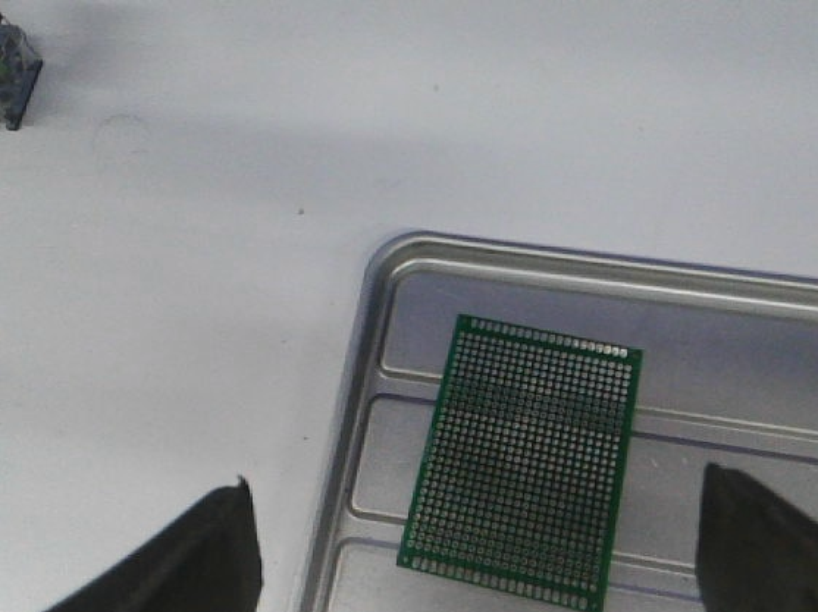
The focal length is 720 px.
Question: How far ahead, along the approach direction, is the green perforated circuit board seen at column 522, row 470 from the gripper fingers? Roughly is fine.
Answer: 9 centimeters

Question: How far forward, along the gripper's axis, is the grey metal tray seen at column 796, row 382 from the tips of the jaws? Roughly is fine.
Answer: 11 centimeters

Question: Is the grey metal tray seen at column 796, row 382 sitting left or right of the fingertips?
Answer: right

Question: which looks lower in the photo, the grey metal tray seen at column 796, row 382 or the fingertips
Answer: the fingertips

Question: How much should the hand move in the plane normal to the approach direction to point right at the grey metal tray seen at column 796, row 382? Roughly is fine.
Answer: right 10 centimeters, then down 2 centimeters

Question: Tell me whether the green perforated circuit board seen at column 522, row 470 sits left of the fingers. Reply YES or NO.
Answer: NO

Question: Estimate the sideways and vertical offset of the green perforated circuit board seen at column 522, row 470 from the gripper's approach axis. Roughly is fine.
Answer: right 1 centimeter, down 4 centimeters

